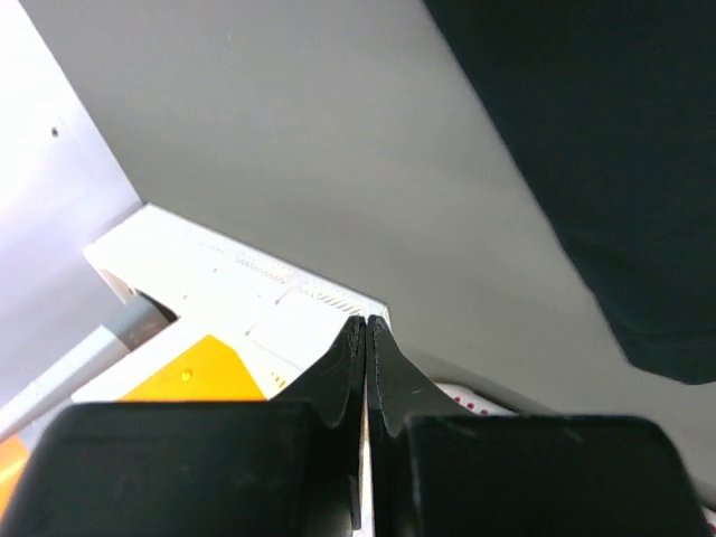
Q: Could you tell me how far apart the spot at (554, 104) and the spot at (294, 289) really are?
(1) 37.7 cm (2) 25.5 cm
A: 2
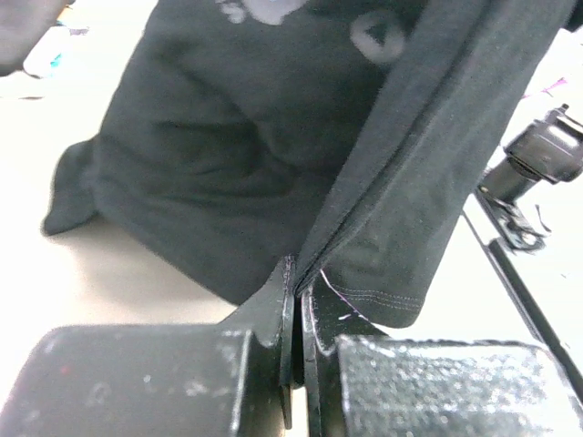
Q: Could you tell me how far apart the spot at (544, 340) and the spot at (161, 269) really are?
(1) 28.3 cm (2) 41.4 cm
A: 2
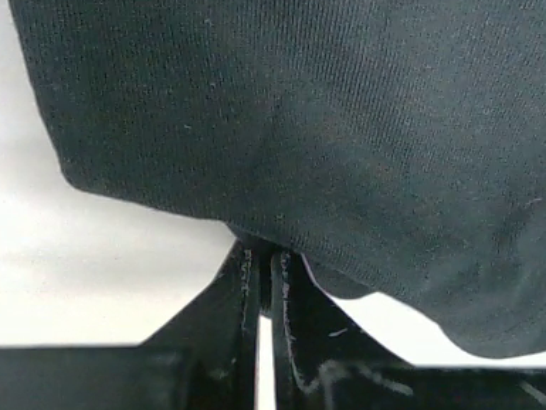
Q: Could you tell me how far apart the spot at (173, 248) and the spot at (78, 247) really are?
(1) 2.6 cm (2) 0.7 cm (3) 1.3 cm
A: 1
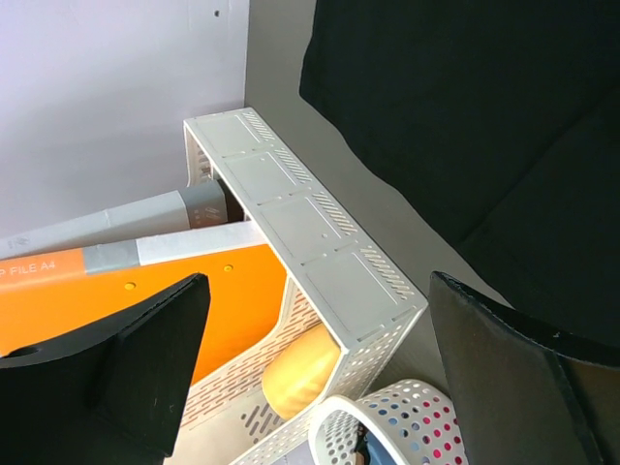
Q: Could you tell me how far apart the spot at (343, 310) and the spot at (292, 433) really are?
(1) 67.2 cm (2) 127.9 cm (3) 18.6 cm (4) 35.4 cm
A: 3
